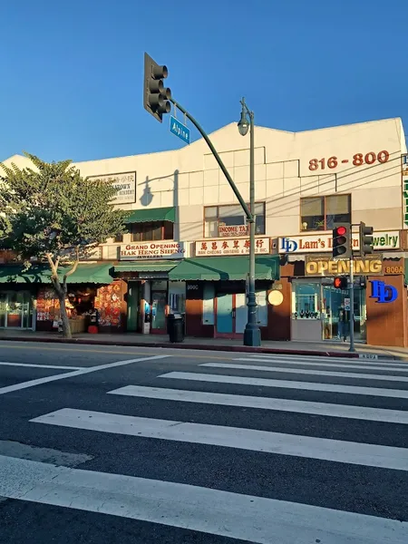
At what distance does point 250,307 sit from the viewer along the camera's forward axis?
1641cm

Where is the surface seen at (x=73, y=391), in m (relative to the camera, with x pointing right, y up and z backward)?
(-2.13, -1.95, -7.67)

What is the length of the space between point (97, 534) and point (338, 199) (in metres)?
18.0

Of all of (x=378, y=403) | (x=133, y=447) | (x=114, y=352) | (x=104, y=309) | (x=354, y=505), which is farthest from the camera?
(x=104, y=309)

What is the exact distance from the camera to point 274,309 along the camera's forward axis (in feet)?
65.5

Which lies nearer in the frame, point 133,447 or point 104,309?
point 133,447

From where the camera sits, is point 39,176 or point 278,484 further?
point 39,176

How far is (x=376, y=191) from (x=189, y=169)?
843cm

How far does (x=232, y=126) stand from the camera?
21344 mm

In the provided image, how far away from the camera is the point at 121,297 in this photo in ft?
74.9

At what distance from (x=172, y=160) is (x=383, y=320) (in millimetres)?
11888

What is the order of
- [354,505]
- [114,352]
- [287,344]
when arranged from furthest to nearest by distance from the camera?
[287,344] → [114,352] → [354,505]

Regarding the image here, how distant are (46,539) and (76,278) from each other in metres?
19.3

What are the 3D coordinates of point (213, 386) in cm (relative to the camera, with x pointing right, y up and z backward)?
(16, -193, -789)

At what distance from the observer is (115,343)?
59.2ft

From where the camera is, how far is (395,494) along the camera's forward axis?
3883 mm

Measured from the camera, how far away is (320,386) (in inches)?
309

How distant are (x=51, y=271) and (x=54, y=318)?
2.81 metres

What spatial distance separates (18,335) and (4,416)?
16.1 m

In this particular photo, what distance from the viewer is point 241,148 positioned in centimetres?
2097

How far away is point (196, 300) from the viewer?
21297 millimetres

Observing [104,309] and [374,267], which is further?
[104,309]

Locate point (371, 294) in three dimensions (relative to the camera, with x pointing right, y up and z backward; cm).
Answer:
(654, -87, -1834)
